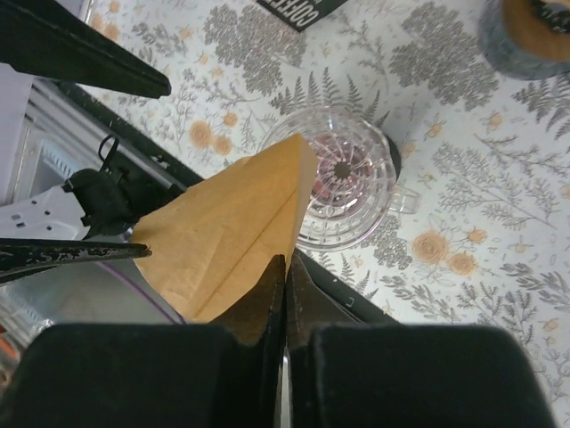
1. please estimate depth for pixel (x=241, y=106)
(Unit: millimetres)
Around 488 millimetres.
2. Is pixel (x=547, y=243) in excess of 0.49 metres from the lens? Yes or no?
No.
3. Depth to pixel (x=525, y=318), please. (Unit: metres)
Around 0.414 metres.
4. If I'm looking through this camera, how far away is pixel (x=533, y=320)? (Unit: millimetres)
Around 412 millimetres.
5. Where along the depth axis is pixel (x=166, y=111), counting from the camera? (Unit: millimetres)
Around 534 millimetres.
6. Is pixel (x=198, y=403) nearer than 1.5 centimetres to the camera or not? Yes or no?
No.
